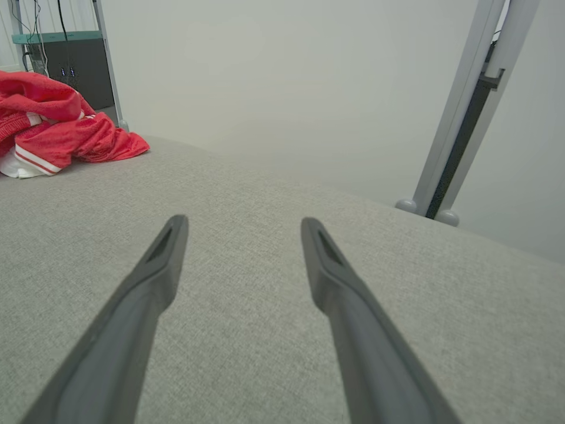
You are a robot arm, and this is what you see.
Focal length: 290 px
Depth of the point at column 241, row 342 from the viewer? 17.6 cm.
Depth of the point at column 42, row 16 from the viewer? 150.9 cm.
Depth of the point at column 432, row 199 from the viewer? 61.5 cm.
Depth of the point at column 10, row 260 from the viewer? 21.5 cm.
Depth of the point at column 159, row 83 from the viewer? 82.9 cm.
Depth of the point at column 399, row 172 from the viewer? 61.1 cm.
